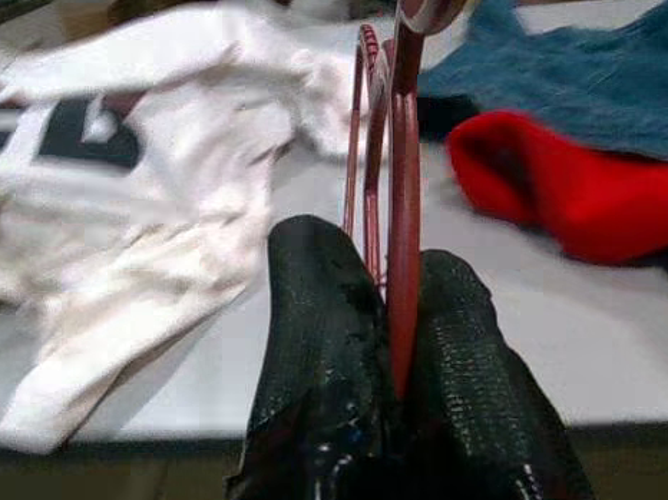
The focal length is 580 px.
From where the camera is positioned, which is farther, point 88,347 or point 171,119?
point 171,119

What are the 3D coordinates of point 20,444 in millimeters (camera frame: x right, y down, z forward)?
(-121, 75, 228)

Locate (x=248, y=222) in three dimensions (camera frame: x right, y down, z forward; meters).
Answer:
(-0.051, -0.016, 0.346)

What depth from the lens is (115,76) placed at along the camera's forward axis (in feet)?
1.206

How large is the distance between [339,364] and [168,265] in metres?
0.258

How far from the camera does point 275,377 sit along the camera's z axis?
0.208 ft

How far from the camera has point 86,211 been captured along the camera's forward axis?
31.2cm

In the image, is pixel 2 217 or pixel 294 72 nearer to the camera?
pixel 2 217

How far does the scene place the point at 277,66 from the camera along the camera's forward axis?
1.397 ft

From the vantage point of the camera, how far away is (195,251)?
318 millimetres

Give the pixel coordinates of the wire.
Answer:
(404,166)

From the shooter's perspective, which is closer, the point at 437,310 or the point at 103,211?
the point at 437,310

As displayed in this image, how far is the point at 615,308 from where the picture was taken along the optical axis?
26.7 centimetres

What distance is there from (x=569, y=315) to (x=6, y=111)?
12.61 inches

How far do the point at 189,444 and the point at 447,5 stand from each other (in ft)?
0.703

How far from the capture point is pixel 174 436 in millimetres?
236

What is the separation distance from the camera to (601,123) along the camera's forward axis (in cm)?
33.1

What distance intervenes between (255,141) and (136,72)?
3.55 inches
